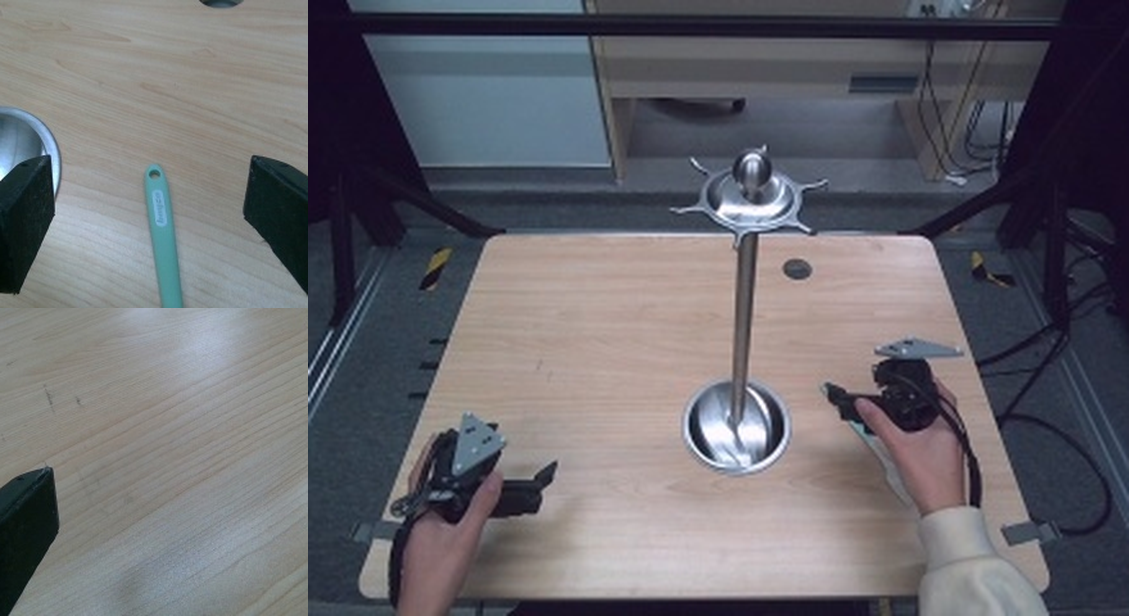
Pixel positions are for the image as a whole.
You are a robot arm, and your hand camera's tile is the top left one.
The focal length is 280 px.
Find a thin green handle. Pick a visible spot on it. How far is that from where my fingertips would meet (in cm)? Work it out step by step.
Where the fingertips would meet: at (147, 170), depth ≈ 11.2 cm
Thin green handle: at (163, 236), depth ≈ 16.4 cm
Forward = object depth - fingertip depth = 16.4 - 11.2 = 5.2 cm
Right of the fingertips ≈ 1.4 cm
Down from the fingertips ≈ 4.2 cm
Straight-line distance = √(forward² + right² + down²) = √(5.2² + 1.4² + 4.2²) = 6.8 cm
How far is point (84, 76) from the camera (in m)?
0.257
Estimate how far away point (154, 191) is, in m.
0.180
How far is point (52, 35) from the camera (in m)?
0.298
